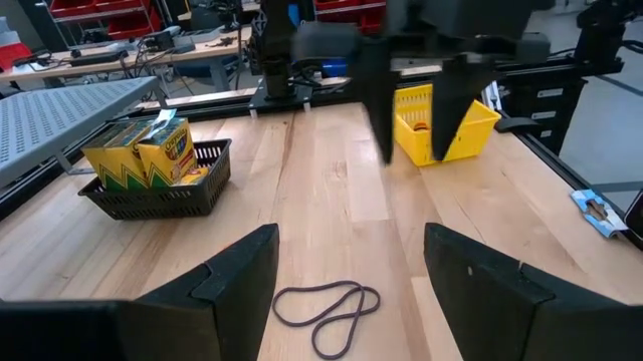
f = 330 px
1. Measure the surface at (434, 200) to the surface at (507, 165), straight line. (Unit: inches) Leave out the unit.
4.6
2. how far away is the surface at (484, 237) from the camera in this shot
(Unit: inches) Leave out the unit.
12.1
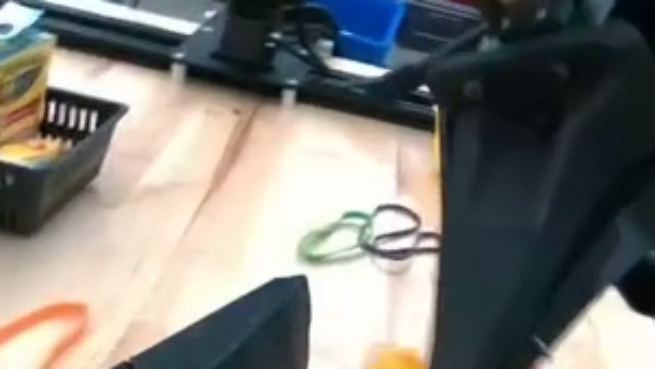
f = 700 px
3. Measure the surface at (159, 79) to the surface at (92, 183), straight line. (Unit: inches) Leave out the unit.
8.7
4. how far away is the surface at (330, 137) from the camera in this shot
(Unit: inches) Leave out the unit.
25.8
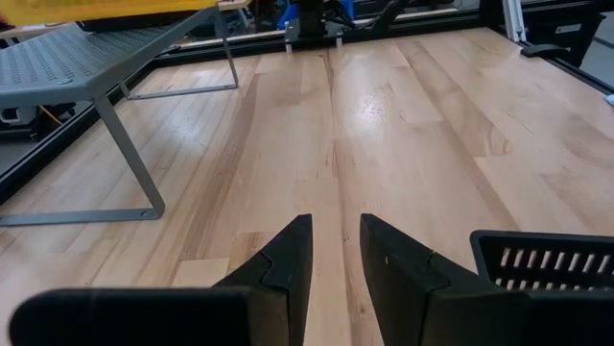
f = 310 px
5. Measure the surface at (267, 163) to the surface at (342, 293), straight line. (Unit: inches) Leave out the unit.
7.1
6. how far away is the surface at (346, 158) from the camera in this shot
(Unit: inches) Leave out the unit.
13.4
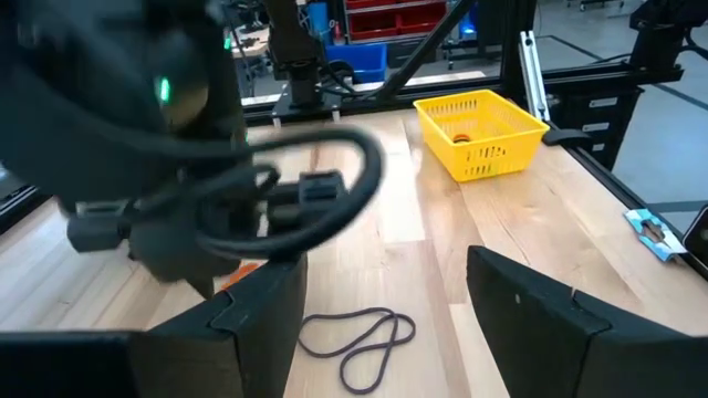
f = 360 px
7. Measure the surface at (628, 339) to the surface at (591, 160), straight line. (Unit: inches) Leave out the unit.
17.7
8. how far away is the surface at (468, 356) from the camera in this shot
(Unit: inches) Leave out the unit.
9.5
